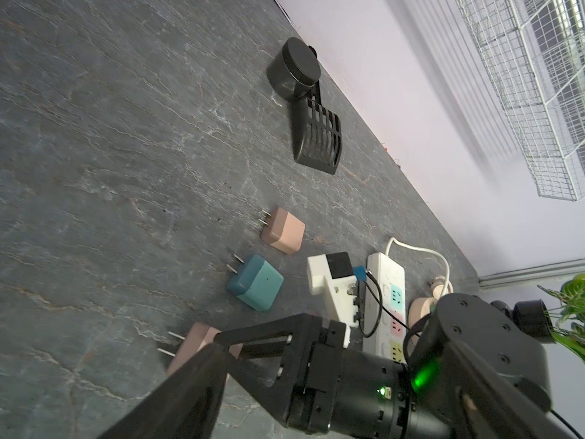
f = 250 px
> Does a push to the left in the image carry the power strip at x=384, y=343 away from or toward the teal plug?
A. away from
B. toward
B
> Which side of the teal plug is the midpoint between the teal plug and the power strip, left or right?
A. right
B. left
A
